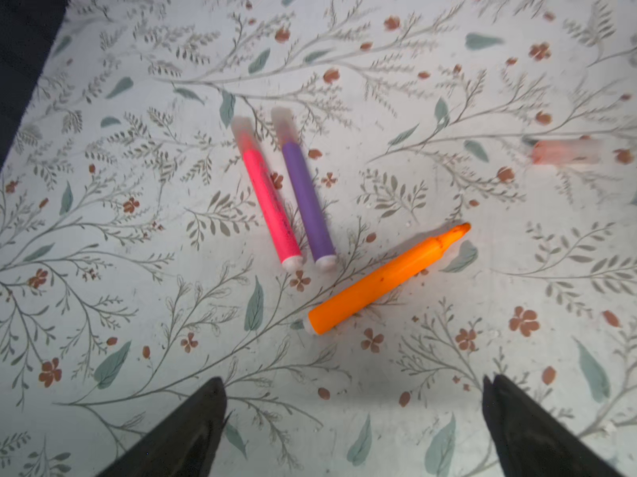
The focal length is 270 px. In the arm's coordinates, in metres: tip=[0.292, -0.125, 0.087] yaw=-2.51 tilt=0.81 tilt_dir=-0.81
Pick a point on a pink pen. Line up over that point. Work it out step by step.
Pink pen: at (268, 198)
Going straight down, the gripper lands at: (371, 369)
Offset right in the picture: about -0.070 m
Offset up in the picture: about 0.107 m
Picture right, in the arm's axes = (cos(yaw), sin(yaw)) = (cos(-2.51), sin(-2.51)) = (-0.807, -0.590)
Picture up, in the arm's axes = (-sin(yaw), cos(yaw)) = (0.590, -0.807)
Move = offset right * picture right + offset up * picture up = -0.070 * (-0.807, -0.590) + 0.107 * (0.590, -0.807) = (0.120, -0.045) m
Goal = tip + move = (0.292, -0.125) + (0.120, -0.045) = (0.412, -0.170) m
Distance to move = sqrt(0.120^2 + (-0.045)^2) = 0.128 m
Lined up already (within 0.02 m)? 0.128 >= 0.02, so no
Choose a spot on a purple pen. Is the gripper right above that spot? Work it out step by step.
Purple pen: at (306, 198)
Going straight down, the gripper lands at: (371, 369)
Offset right in the picture: about -0.043 m
Offset up in the picture: about 0.107 m
Picture right, in the arm's axes = (cos(yaw), sin(yaw)) = (cos(-2.51), sin(-2.51)) = (-0.807, -0.590)
Picture up, in the arm's axes = (-sin(yaw), cos(yaw)) = (0.590, -0.807)
Move = offset right * picture right + offset up * picture up = -0.043 * (-0.807, -0.590) + 0.107 * (0.590, -0.807) = (0.098, -0.061) m
Goal = tip + move = (0.292, -0.125) + (0.098, -0.061) = (0.390, -0.186) m
Distance to move = sqrt(0.098^2 + (-0.061)^2) = 0.115 m
Lined up (within 0.02 m)? 0.115 >= 0.02, so no
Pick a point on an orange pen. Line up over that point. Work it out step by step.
Orange pen: at (387, 278)
Going straight down, the gripper lands at: (371, 369)
Offset right in the picture: about 0.012 m
Offset up in the picture: about 0.049 m
Picture right, in the arm's axes = (cos(yaw), sin(yaw)) = (cos(-2.51), sin(-2.51)) = (-0.807, -0.590)
Picture up, in the arm's axes = (-sin(yaw), cos(yaw)) = (0.590, -0.807)
Move = offset right * picture right + offset up * picture up = 0.012 * (-0.807, -0.590) + 0.049 * (0.590, -0.807) = (0.019, -0.047) m
Goal = tip + move = (0.292, -0.125) + (0.019, -0.047) = (0.311, -0.172) m
Distance to move = sqrt(0.019^2 + (-0.047)^2) = 0.051 m
Lined up already (within 0.02 m)? 0.051 >= 0.02, so no
